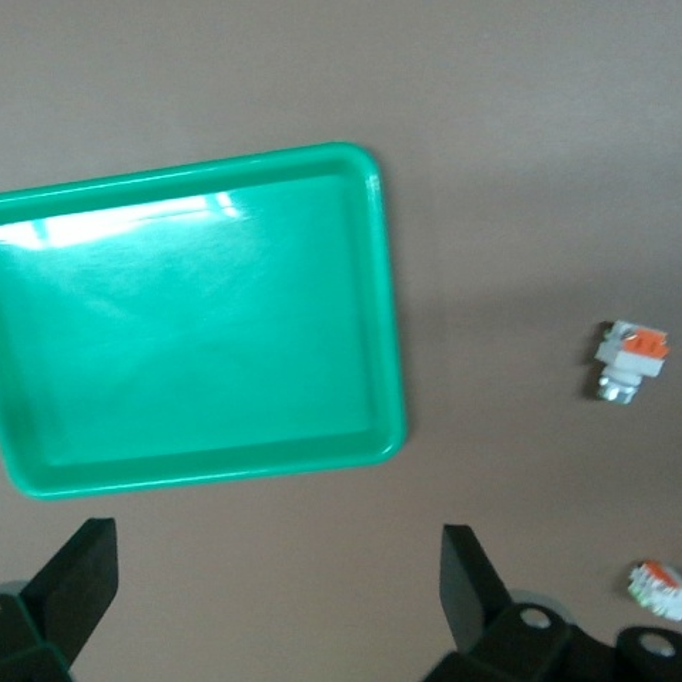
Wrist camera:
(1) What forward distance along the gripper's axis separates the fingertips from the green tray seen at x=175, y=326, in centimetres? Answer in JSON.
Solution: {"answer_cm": 29.1}
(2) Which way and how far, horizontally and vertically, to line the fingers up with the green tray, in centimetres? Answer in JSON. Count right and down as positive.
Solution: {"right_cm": -10.4, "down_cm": -5.4}
